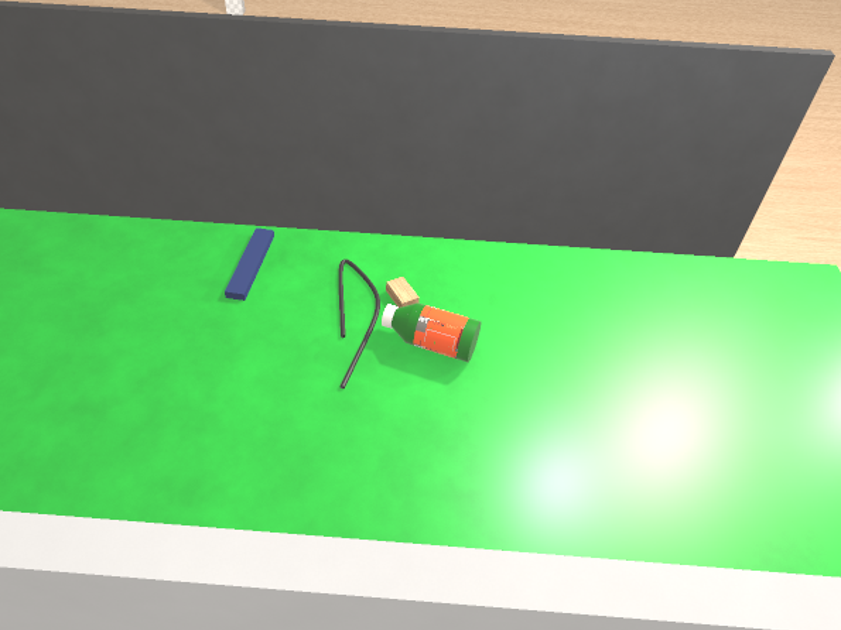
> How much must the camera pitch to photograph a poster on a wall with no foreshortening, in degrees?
approximately 45 deg
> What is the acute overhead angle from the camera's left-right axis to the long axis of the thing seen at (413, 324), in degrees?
approximately 20 deg
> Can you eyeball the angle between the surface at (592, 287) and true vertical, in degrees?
approximately 90 deg
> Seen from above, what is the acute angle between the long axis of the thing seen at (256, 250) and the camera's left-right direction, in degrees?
approximately 82 deg
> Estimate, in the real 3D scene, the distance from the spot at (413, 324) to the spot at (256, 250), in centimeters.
approximately 28.9 cm
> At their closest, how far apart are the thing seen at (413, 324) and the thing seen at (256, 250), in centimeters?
approximately 20.0 cm
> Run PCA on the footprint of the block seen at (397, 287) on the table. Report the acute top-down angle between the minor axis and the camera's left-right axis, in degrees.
approximately 33 deg
